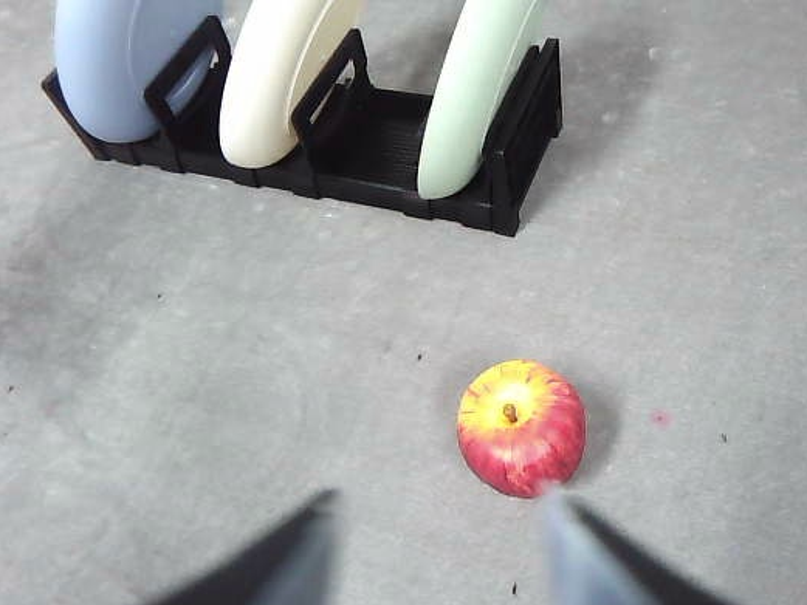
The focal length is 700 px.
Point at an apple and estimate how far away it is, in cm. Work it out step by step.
Position in the image: (521, 418)
Edge pixels: (521, 359), (521, 495)
Span in pixels = 495 - 359 = 136 px
Real span ≈ 7.4 cm
Depth = focal length × real span / span in pixels = 700 × 7.4 / 136 = 38.1 cm
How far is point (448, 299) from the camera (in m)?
0.487
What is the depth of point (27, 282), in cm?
56.1
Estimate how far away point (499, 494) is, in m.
0.409
